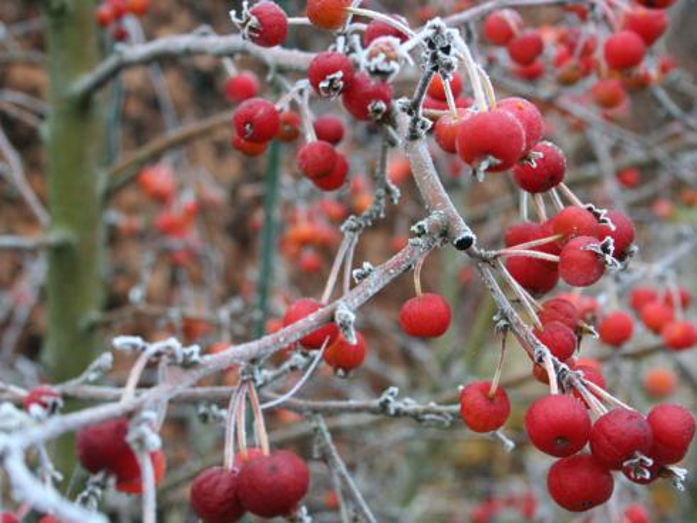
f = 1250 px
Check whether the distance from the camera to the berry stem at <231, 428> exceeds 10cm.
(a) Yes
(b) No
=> (a)
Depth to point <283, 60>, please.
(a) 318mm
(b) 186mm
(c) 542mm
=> (a)
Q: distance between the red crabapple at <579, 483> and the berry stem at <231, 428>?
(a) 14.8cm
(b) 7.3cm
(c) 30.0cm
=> (b)
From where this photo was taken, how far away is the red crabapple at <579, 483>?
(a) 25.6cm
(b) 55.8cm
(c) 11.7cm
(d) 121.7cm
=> (a)
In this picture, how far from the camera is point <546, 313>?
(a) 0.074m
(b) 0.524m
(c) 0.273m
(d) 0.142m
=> (c)
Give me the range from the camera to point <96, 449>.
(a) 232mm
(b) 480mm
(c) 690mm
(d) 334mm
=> (a)
